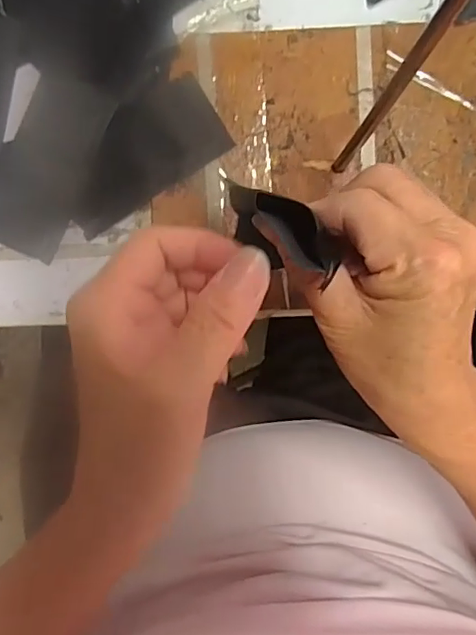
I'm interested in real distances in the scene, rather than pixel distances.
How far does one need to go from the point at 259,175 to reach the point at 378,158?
76 millimetres

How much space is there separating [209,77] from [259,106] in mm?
37

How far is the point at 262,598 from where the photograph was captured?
0.813ft

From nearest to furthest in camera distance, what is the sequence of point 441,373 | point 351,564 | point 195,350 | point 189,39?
point 195,350, point 441,373, point 351,564, point 189,39

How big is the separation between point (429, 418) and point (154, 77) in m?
0.254

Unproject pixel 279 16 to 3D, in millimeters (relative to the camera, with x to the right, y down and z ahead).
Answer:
(27, -199, 335)

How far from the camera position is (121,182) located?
33.1 cm

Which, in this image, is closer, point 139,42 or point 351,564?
point 351,564

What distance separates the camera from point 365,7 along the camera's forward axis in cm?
33.5

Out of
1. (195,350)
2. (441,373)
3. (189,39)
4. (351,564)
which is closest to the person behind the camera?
(195,350)

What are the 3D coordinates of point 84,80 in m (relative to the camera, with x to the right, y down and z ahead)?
(-0.099, -0.152, 0.324)

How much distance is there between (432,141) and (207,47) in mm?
154

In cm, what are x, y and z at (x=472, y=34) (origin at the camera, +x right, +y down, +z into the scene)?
(14.7, -17.8, 32.4)

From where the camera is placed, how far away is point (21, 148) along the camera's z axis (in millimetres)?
335

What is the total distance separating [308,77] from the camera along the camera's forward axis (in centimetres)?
32.7

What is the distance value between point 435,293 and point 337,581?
6.09 inches

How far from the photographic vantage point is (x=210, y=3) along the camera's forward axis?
1.080ft

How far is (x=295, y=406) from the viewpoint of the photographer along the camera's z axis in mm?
420

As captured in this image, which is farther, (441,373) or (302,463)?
(302,463)

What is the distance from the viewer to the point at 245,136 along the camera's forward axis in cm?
32.9

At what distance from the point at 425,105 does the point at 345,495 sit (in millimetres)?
244

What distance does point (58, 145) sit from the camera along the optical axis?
0.330 meters

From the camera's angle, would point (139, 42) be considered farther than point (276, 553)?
Yes
